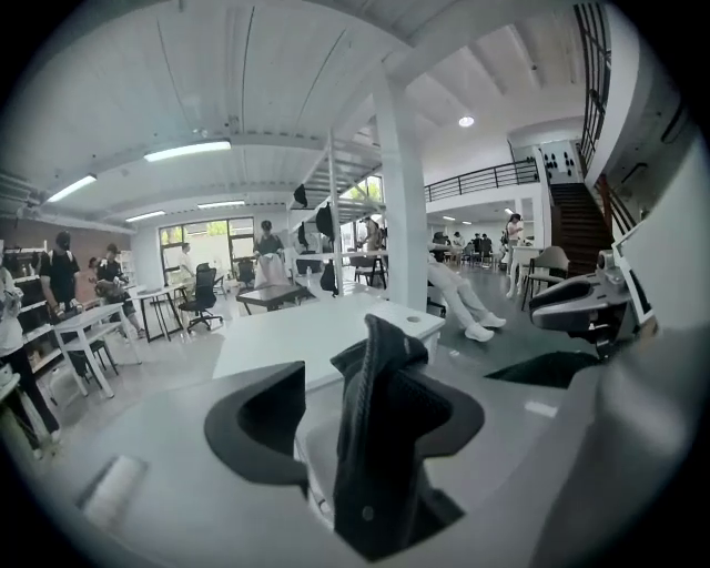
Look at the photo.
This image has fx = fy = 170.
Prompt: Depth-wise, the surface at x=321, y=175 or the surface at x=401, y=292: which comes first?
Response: The surface at x=401, y=292.

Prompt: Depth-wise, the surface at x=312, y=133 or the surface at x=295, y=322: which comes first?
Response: The surface at x=295, y=322.

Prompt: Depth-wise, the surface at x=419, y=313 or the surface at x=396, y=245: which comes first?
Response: The surface at x=419, y=313.

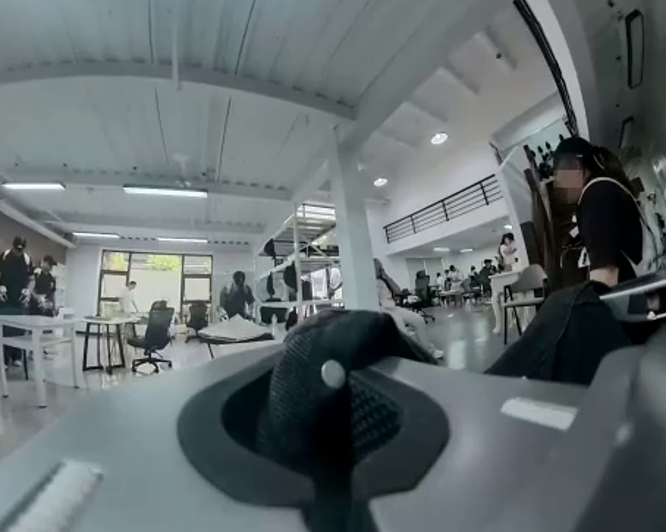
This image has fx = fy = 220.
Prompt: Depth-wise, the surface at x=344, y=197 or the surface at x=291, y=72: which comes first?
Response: The surface at x=291, y=72.

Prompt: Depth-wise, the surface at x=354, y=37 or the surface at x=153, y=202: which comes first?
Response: The surface at x=354, y=37.

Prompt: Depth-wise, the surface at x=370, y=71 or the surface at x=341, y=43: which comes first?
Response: The surface at x=341, y=43.

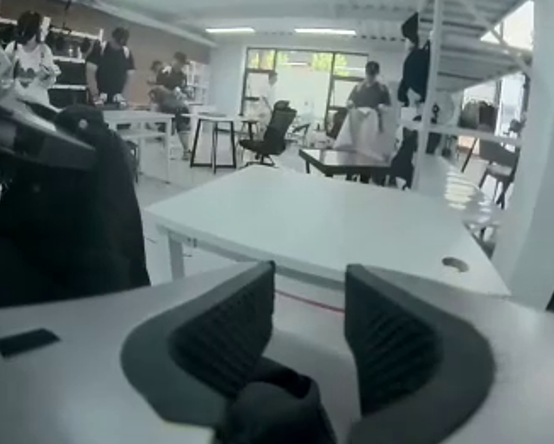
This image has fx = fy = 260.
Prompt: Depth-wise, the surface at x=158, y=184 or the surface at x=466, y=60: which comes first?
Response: The surface at x=466, y=60.

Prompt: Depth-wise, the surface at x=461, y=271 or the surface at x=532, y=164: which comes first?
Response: The surface at x=461, y=271.

